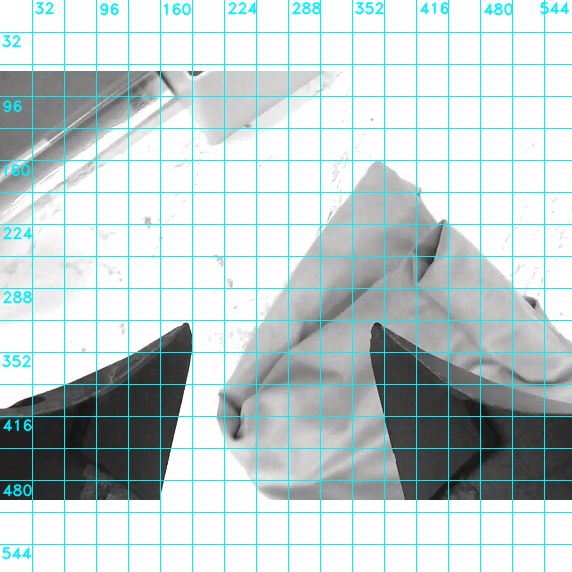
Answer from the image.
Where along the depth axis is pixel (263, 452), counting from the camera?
26.6 centimetres.
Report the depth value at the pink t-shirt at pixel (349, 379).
27.0 centimetres.
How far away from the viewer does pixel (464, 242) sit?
27.1 centimetres.
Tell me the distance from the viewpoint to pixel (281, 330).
27.6 centimetres.
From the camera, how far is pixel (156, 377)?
10.8 centimetres.
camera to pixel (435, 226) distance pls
27.7 centimetres.
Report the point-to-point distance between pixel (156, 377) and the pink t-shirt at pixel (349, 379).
19.0 centimetres.
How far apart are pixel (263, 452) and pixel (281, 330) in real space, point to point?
9.3 centimetres.
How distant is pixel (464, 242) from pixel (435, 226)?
2.4 centimetres.
